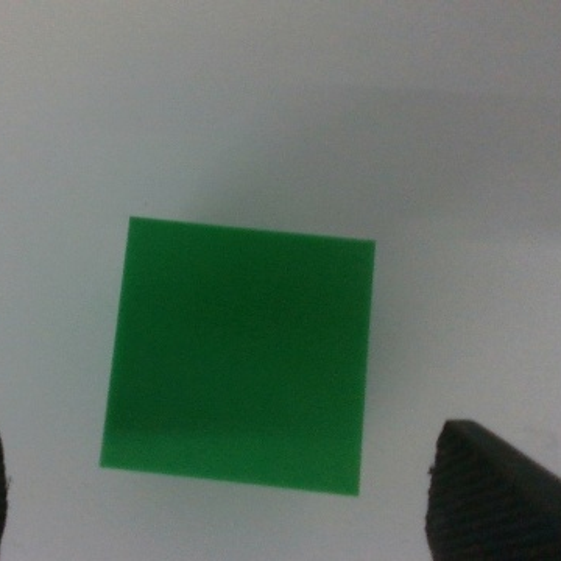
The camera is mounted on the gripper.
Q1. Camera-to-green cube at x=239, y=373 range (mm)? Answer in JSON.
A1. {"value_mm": 135}

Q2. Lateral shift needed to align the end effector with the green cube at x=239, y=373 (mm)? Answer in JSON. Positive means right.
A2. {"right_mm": 5}

